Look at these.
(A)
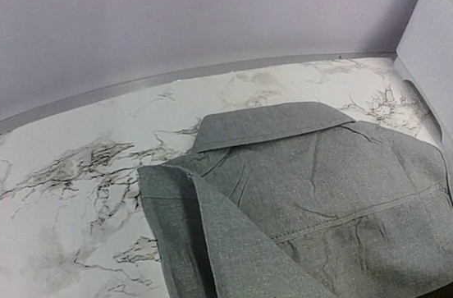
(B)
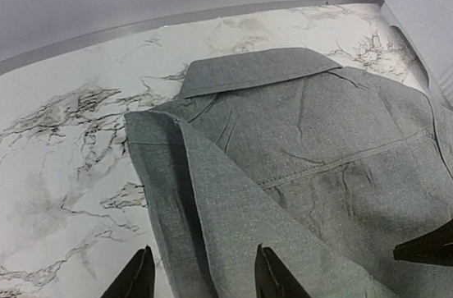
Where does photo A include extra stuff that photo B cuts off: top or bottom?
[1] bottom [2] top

2

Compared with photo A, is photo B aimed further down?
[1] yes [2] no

1

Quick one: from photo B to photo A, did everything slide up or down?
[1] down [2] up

1

